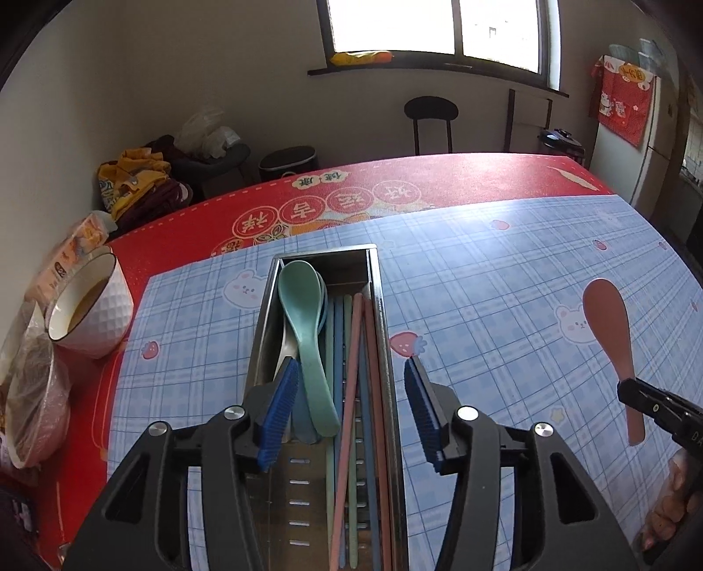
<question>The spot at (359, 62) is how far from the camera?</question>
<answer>Approximately 31.9 in</answer>
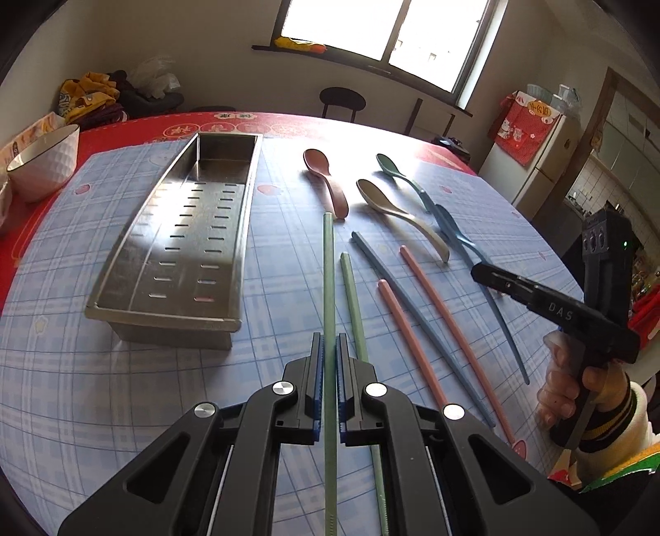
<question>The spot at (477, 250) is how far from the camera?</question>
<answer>Approximately 11.0 in</answer>
